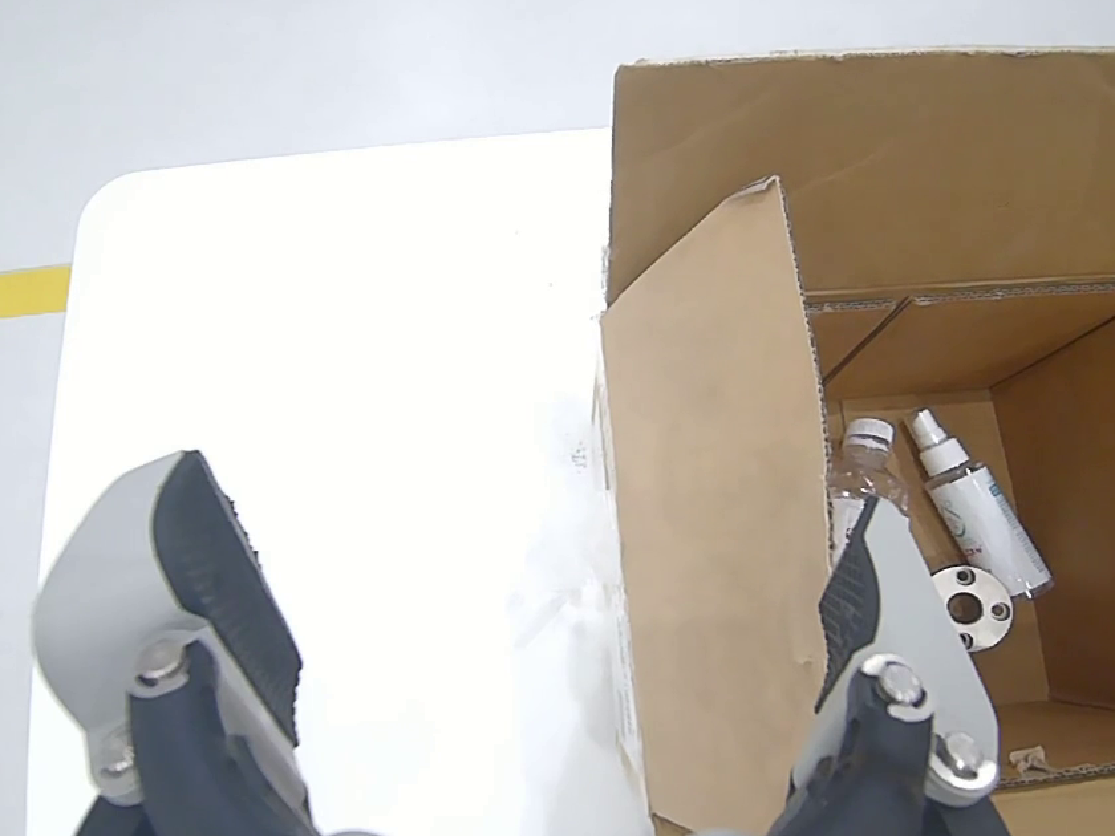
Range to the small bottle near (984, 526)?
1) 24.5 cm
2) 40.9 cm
2)
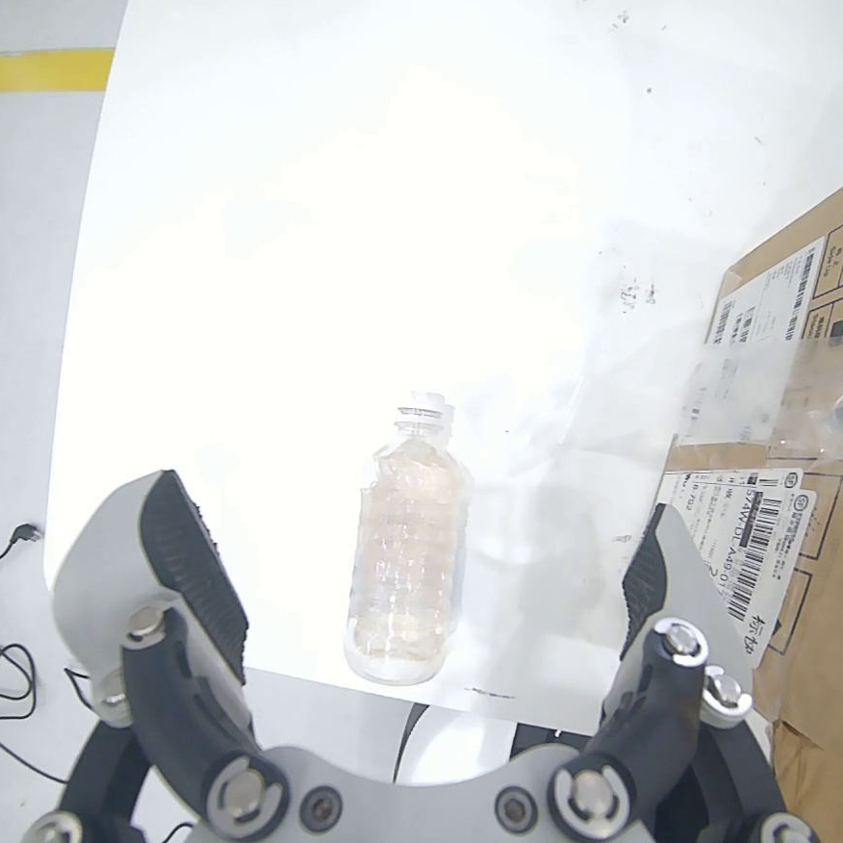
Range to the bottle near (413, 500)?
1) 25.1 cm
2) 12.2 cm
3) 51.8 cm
1)
